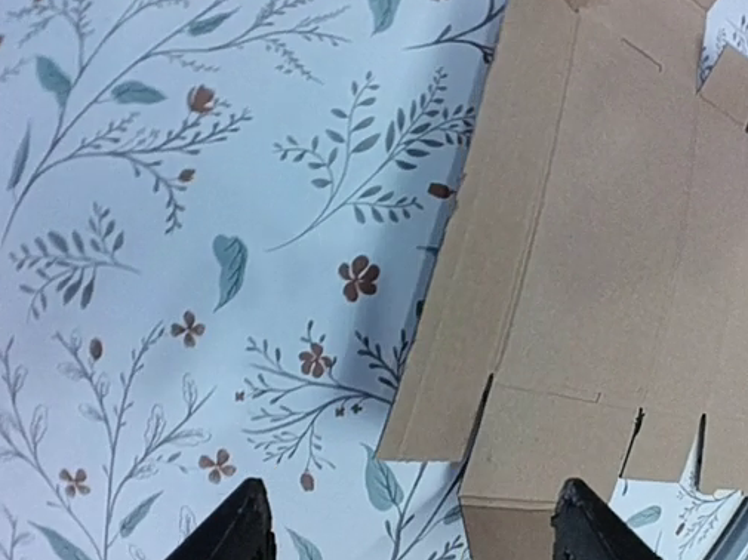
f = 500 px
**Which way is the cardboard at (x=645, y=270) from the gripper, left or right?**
right

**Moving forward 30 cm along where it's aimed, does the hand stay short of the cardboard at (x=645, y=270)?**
No.

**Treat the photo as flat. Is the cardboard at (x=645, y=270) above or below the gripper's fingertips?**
Above.

